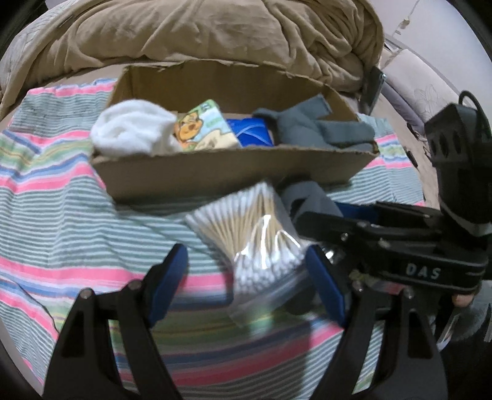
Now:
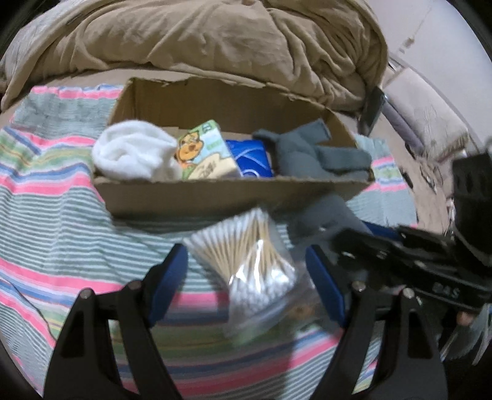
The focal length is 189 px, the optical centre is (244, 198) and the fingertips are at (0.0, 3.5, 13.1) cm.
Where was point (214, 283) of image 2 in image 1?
[219, 264]
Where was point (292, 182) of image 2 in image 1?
[295, 151]
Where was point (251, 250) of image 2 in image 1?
[256, 226]
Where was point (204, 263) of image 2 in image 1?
[209, 242]
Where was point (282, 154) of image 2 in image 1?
[284, 130]
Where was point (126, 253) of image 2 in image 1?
[130, 237]
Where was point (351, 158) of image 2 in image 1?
[353, 131]
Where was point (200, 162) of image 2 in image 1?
[201, 140]
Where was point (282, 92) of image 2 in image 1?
[279, 70]
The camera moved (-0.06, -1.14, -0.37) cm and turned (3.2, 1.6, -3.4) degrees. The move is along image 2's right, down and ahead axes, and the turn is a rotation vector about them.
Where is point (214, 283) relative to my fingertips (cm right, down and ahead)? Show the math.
Same point in image 1: (219, 264)
Lens distortion: small
Without the rotation = (219, 264) rotated by (-3.2, -1.6, 3.4) degrees = (209, 275)
Disparity in y = 275 - 283 = -8 px, too small to triangulate
Depth by eye: about 14.2 cm
Right of the camera: about -2.5 cm
Down from the camera: about 6.9 cm
Offset = (right, down, depth) - fingertips = (-2.5, 6.9, 14.2) - (0.0, 3.5, 13.1) = (-2.5, 3.4, 1.1) cm
Between the fingers? no
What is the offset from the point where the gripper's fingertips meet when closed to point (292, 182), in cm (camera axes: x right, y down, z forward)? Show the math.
Same point in image 1: (295, 151)
Lens distortion: small
Without the rotation = (295, 151) rotated by (-3.2, -1.6, 3.4) degrees = (291, 165)
Disparity in y = 165 - 182 = -17 px
Pixels from centre = 165 - 198 = -33 px
Depth = (focal length * move down - pixels from centre * move ahead) / disparity = (189 * (-1.14) - (-33) * (-0.37)) / (-17) = (-215.46 - 12.21) / (-17) = -227.67 / (-17) = 13.4 cm
Right of the camera = (x - centre x) * depth / focal length = (292 - 244) * 13.4 / 189 = 3.4 cm
Down from the camera = (y - centre y) * depth / focal length = (182 - 198) * 13.4 / 189 = -1.1 cm
Offset = (right, down, depth) - fingertips = (3.4, -1.1, 13.4) - (0.0, 3.5, 13.1) = (3.4, -4.6, 0.3) cm
Between the fingers? no
